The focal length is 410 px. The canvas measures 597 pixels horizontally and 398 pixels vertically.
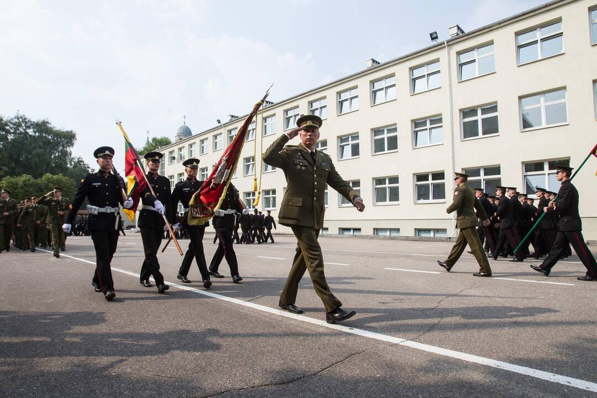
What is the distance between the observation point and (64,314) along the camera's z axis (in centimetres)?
471

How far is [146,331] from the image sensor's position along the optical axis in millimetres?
3963

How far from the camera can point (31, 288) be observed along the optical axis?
6.48 meters

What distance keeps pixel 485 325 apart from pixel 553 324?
0.67 metres

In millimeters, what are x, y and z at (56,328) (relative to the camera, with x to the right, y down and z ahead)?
(-2456, 1317, 4117)

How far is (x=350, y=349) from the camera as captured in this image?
3365 millimetres

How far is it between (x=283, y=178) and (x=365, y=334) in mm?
28386

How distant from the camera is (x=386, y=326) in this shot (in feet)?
13.2

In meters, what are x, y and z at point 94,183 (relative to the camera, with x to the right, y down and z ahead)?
(-3.02, -0.22, 5.98)

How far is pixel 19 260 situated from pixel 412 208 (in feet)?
59.6

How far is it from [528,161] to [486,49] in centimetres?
634

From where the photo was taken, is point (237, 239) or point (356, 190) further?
point (356, 190)

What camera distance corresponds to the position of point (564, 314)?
4.44 meters

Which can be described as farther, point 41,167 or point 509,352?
point 41,167

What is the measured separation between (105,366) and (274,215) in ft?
95.2

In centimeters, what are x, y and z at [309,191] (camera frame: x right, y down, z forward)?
(13, -8, 460)

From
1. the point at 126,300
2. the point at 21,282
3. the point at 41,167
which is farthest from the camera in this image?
the point at 41,167

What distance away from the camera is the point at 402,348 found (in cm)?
337

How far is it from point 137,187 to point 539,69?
18.9 m

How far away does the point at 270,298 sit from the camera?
18.2 feet

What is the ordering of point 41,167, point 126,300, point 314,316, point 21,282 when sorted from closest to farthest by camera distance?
point 314,316
point 126,300
point 21,282
point 41,167

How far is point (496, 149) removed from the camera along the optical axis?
19.5m
